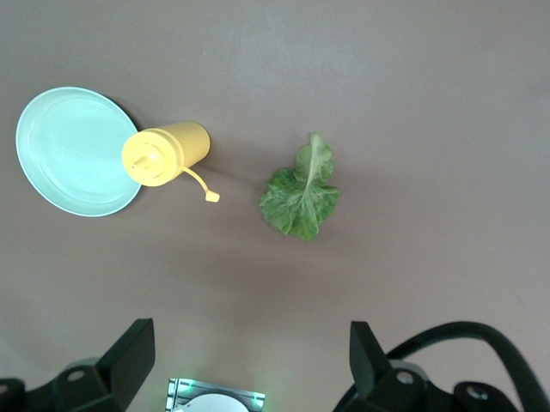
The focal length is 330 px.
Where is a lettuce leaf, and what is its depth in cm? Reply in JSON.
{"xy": [301, 193], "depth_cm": 52.0}
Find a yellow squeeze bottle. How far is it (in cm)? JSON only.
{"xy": [162, 154], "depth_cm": 35.8}
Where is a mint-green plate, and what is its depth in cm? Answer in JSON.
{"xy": [73, 150], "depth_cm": 52.5}
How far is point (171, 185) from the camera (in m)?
0.54
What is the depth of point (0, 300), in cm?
62.3
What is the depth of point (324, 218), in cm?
54.8
